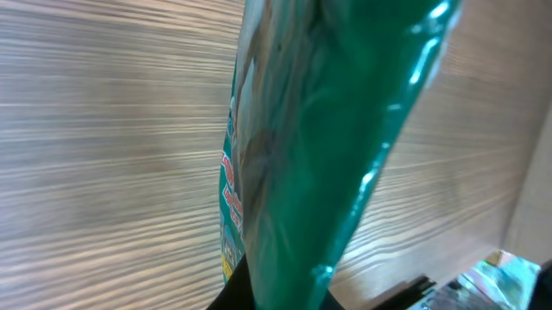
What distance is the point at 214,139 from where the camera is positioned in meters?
0.20

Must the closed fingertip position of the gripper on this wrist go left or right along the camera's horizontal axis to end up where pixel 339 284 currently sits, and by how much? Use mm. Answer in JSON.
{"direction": "right", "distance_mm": 79}

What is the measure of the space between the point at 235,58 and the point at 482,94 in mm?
419

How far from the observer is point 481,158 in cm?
49.7

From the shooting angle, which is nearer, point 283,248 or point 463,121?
point 283,248

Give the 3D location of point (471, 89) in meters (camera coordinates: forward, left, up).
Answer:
(0.406, -0.285, 0.097)

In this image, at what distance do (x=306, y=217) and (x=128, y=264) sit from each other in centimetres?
18.9

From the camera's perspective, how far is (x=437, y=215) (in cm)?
45.9

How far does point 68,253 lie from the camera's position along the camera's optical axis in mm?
172

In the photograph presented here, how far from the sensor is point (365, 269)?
0.37 meters

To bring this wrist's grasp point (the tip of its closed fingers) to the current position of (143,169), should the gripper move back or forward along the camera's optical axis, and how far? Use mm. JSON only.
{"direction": "forward", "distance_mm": 88}

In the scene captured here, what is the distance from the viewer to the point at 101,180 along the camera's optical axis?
0.561ft

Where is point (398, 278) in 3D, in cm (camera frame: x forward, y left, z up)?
(43.9, -19.1, -19.4)

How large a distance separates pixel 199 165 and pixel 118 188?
5.4 centimetres

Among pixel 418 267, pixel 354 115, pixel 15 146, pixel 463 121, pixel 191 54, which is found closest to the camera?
pixel 354 115

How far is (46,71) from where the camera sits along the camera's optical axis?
0.473 ft

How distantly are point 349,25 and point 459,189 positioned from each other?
529 mm

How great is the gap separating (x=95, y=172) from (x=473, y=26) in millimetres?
453

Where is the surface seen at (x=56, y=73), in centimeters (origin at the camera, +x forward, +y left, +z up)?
(14.7, 11.7, 4.4)

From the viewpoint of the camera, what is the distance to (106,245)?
183 millimetres

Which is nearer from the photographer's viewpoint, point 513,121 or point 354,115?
point 354,115

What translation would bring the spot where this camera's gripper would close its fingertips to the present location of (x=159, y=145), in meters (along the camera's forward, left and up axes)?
(0.090, 0.077, 0.041)

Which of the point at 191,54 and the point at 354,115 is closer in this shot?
the point at 354,115

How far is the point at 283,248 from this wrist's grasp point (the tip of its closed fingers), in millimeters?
41

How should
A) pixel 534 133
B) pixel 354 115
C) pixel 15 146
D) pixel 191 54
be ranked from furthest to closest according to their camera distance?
pixel 534 133 → pixel 191 54 → pixel 15 146 → pixel 354 115

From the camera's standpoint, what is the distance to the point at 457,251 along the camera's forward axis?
558mm

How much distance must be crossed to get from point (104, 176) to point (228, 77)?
10.3cm
